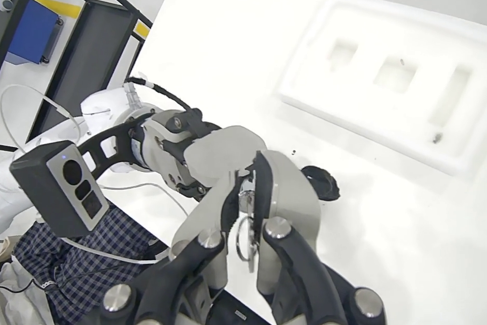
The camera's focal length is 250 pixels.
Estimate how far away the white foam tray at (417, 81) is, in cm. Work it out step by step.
Actual size ≈ 22.0 cm
Edge pixels: (371, 139), (427, 11)
Size in pixels = √((427 − 371)² + (139 − 11)²) = 140 px
Distance from the camera = focal length × actual size / size in pixels = 250 × 22.0 / 140 = 39.3 cm
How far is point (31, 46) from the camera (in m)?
1.63
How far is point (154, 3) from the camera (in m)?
1.42
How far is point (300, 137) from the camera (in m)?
0.45
